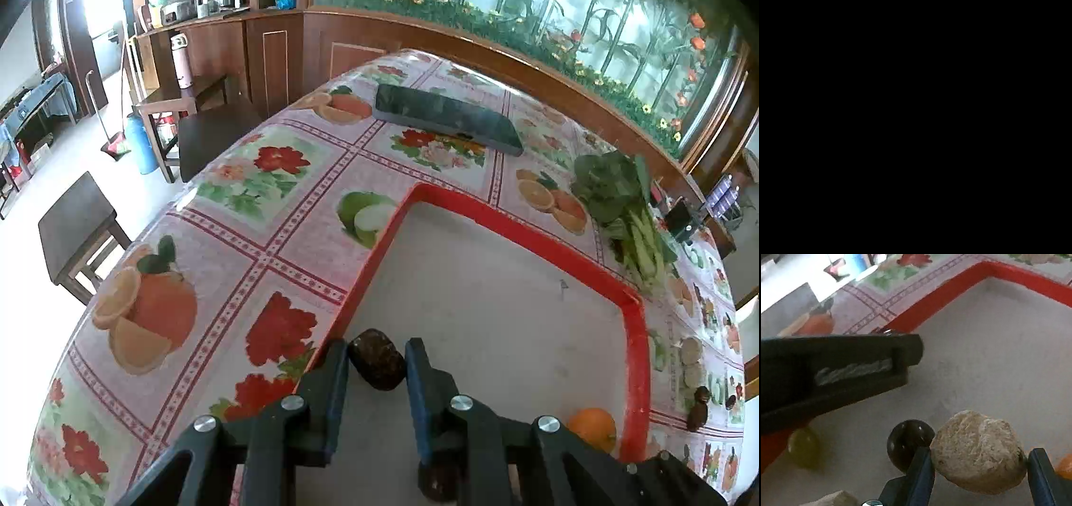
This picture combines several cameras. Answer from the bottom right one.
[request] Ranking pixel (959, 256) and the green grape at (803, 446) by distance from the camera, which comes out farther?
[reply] pixel (959, 256)
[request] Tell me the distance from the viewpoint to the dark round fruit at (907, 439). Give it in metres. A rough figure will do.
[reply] 0.14 metres
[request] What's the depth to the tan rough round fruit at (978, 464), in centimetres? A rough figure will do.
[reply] 10 centimetres
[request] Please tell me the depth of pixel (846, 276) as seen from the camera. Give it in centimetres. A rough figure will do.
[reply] 197 centimetres
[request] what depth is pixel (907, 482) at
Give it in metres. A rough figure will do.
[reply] 0.09 metres
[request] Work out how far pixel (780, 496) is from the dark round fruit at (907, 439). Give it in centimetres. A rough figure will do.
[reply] 10 centimetres
